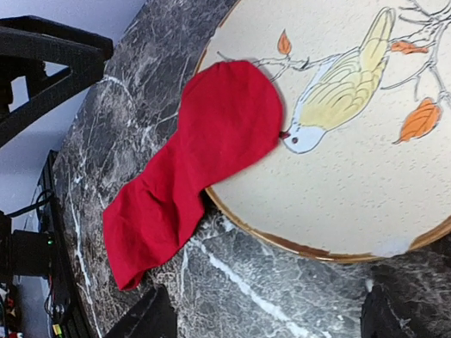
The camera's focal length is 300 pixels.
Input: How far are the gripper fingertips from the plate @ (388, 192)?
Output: approximately 7.5 cm
